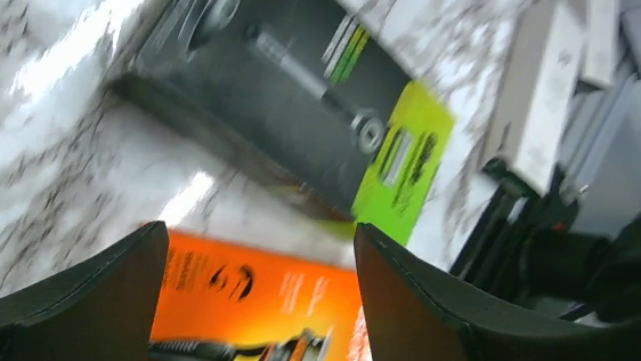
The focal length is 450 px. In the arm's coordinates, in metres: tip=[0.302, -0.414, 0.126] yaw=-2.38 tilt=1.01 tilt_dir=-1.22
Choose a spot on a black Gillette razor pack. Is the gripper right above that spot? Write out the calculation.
Black Gillette razor pack: at (251, 59)
Spot straight below the gripper: (161, 215)
Error right in the image ≈ 0.024 m
Error up in the image ≈ 0.073 m
Image right, in the arm's axes = (cos(yaw), sin(yaw)) = (cos(-2.38), sin(-2.38)) = (-0.724, -0.690)
Image up, in the arm's axes = (-sin(yaw), cos(yaw)) = (0.690, -0.724)
Move = error right * image right + error up * image up = 0.024 * (-0.724, -0.690) + 0.073 * (0.690, -0.724) = (0.033, -0.069) m
New position = tip + move = (0.302, -0.414) + (0.033, -0.069) = (0.335, -0.483) m
Length of the move = sqrt(0.033^2 + (-0.069)^2) = 0.076 m
Lined up (within 0.02 m)? 0.076 >= 0.02, so no
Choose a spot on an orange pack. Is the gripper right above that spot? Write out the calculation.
Orange pack: at (259, 347)
Spot straight below the gripper: (161, 215)
Error right in the image ≈ 0.048 m
Error up in the image ≈ -0.075 m
Image right, in the arm's axes = (cos(yaw), sin(yaw)) = (cos(-2.38), sin(-2.38)) = (-0.724, -0.690)
Image up, in the arm's axes = (-sin(yaw), cos(yaw)) = (0.690, -0.724)
Move = error right * image right + error up * image up = 0.048 * (-0.724, -0.690) + (-0.075) * (0.690, -0.724) = (-0.087, 0.021) m
New position = tip + move = (0.302, -0.414) + (-0.087, 0.021) = (0.215, -0.393) m
Length of the move = sqrt((-0.087)^2 + 0.021^2) = 0.089 m
Lined up (within 0.02 m)? 0.089 >= 0.02, so no
